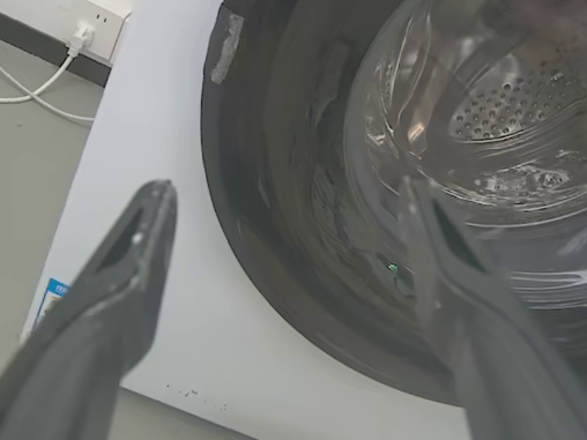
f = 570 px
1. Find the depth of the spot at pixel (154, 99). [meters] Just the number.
0.429
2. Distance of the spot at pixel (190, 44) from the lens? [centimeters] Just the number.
39.3
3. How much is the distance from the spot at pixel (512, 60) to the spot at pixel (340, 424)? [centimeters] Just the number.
43.7
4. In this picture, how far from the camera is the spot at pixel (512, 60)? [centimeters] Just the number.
43.7
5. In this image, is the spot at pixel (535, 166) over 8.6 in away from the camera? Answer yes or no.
Yes.
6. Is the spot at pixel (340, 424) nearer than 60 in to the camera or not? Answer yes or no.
Yes.
